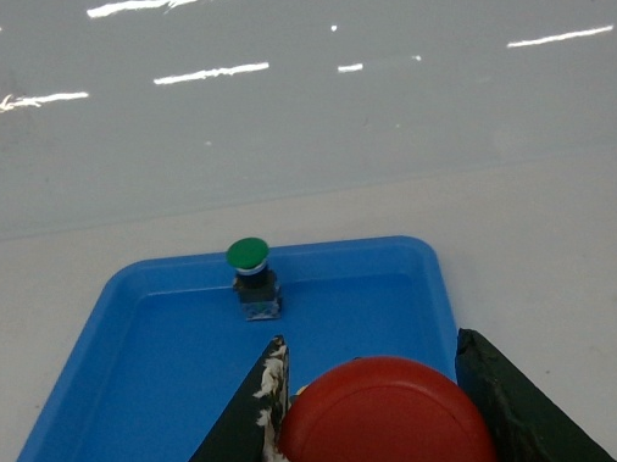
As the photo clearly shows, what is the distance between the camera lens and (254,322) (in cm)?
45.6

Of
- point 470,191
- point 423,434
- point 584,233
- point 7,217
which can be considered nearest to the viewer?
point 423,434

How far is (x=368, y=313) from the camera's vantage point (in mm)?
445

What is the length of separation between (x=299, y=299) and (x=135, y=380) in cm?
16.0

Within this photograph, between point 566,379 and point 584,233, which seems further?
point 584,233

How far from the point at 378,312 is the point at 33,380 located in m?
0.316

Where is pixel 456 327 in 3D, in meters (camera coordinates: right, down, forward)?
(0.129, 0.084, 0.421)

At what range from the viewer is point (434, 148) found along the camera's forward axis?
63.2 cm

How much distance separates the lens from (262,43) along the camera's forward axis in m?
0.588

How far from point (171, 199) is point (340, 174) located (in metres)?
0.224

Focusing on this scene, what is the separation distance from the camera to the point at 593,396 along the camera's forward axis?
352mm

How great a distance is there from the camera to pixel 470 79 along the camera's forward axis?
60.4cm

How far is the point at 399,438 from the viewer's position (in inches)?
3.01

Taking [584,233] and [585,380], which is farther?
[584,233]

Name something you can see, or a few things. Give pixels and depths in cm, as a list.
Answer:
- red button [389, 445]: 7.6 cm

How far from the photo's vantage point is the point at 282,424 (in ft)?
0.256

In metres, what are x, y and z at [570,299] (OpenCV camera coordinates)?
(0.234, 0.062, 0.428)

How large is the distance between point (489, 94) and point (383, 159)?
0.154 m
